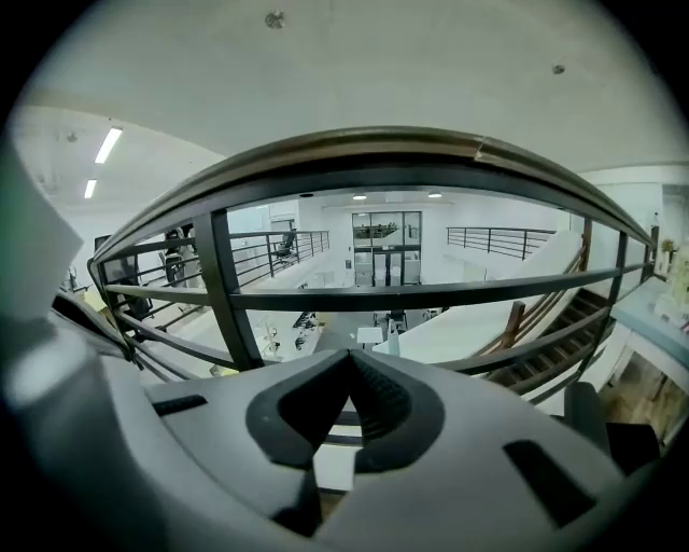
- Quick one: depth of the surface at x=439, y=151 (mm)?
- 158mm
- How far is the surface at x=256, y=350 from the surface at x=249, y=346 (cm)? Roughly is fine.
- 3cm
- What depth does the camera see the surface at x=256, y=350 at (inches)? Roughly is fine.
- 13in
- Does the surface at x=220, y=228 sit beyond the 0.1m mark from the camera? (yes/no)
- yes
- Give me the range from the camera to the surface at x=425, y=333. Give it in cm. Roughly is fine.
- 182cm
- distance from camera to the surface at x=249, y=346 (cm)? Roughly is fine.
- 30cm
